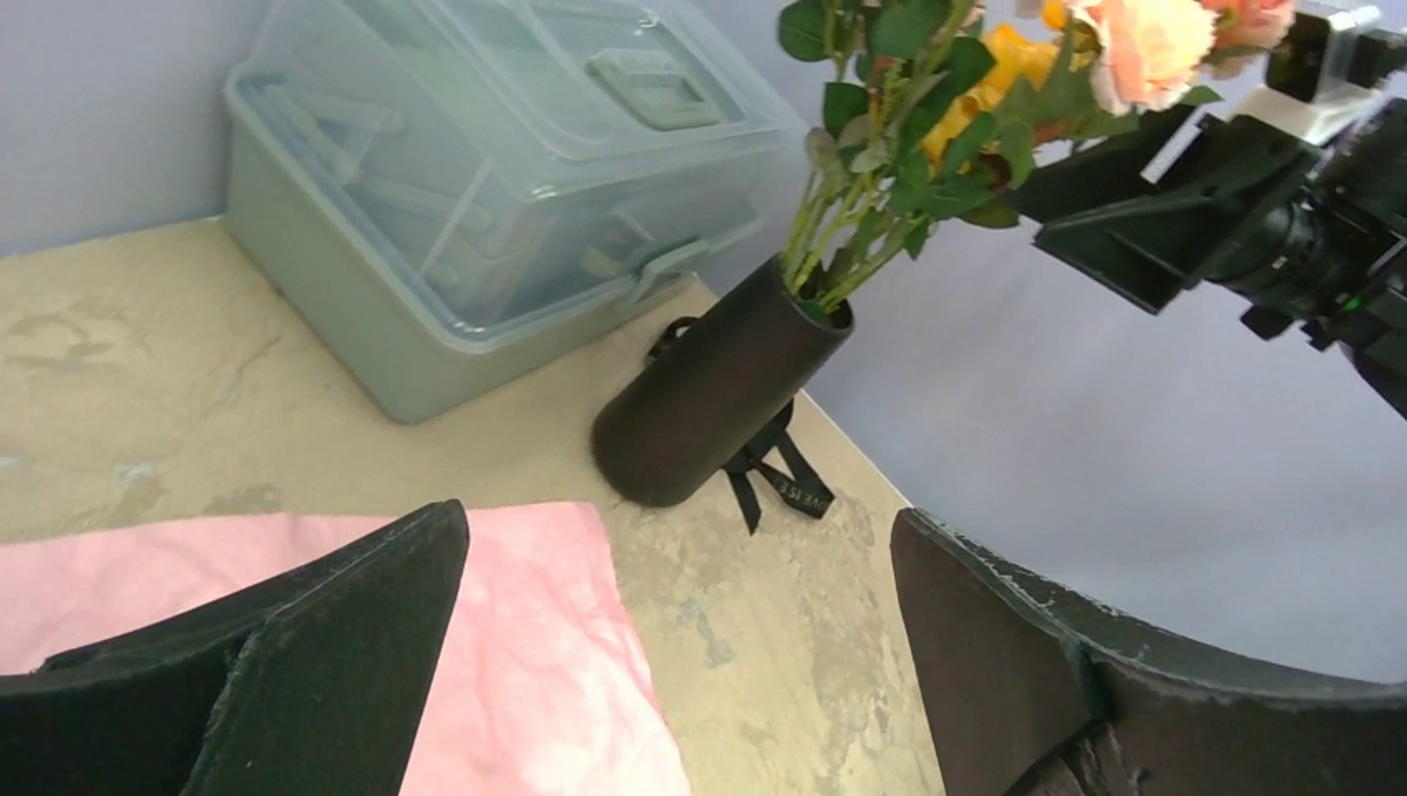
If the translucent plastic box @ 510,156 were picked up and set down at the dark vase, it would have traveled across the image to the right.
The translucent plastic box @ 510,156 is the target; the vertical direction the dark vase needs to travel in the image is up.
